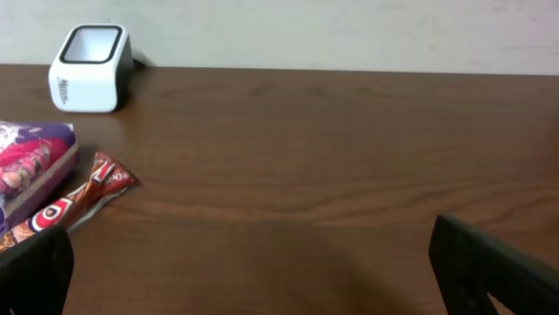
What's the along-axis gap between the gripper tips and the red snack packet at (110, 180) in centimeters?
roughly 20.7 cm

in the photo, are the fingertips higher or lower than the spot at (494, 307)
higher

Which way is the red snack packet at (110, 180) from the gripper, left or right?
left

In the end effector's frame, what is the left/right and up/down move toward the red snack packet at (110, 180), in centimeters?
left 12.5 cm / down 11.5 cm

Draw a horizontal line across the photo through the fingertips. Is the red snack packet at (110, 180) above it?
yes

